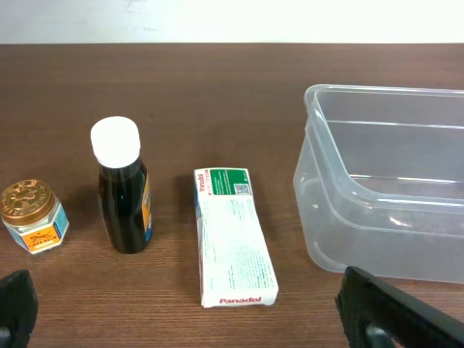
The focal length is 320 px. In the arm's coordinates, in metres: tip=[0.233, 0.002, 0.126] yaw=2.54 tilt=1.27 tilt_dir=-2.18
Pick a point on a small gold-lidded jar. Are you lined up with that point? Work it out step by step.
Small gold-lidded jar: at (31, 217)
Spot straight below the gripper: below the picture
Gap right in the picture ≈ -0.114 m
Gap up in the picture ≈ 0.099 m
Picture right, in the arm's axes = (cos(yaw), sin(yaw)) = (cos(2.54), sin(2.54)) = (-0.824, 0.566)
Picture up, in the arm's axes = (-sin(yaw), cos(yaw)) = (-0.566, -0.824)
Move = gap right × picture right + gap up × picture up = -0.114 × (-0.824, 0.566) + 0.099 × (-0.566, -0.824) = (0.038, -0.146) m
Target = tip + move = (0.233, 0.002) + (0.038, -0.146) = (0.271, -0.144) m
Length of the move = √(0.038² + (-0.146)²) = 0.151 m
Lined up (within 0.02 m)? 0.151 ≥ 0.02, so no
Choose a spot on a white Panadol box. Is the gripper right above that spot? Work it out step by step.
White Panadol box: at (233, 237)
Spot straight below the gripper: below the picture
Gap right in the picture ≈ 0.035 m
Gap up in the picture ≈ 0.096 m
Picture right, in the arm's axes = (cos(yaw), sin(yaw)) = (cos(2.54), sin(2.54)) = (-0.824, 0.566)
Picture up, in the arm's axes = (-sin(yaw), cos(yaw)) = (-0.566, -0.824)
Move = gap right × picture right + gap up × picture up = 0.035 × (-0.824, 0.566) + 0.096 × (-0.566, -0.824) = (-0.083, -0.059) m
Target = tip + move = (0.233, 0.002) + (-0.083, -0.059) = (0.150, -0.057) m
Length of the move = √((-0.083)² + (-0.059)²) = 0.102 m
Lined up (within 0.02 m)? 0.102 ≥ 0.02, so no
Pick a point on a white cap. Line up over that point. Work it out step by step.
White cap: at (116, 142)
Spot straight below the gripper: below the picture
Gap right in the picture ≈ -0.044 m
Gap up in the picture ≈ 0.109 m
Picture right, in the arm's axes = (cos(yaw), sin(yaw)) = (cos(2.54), sin(2.54)) = (-0.824, 0.566)
Picture up, in the arm's axes = (-sin(yaw), cos(yaw)) = (-0.566, -0.824)
Move = gap right × picture right + gap up × picture up = -0.044 × (-0.824, 0.566) + 0.109 × (-0.566, -0.824) = (-0.025, -0.115) m
Target = tip + move = (0.233, 0.002) + (-0.025, -0.115) = (0.208, -0.113) m
Length of the move = √((-0.025)² + (-0.115)²) = 0.118 m
Lined up already (within 0.02 m)? 0.118 ≥ 0.02, so no
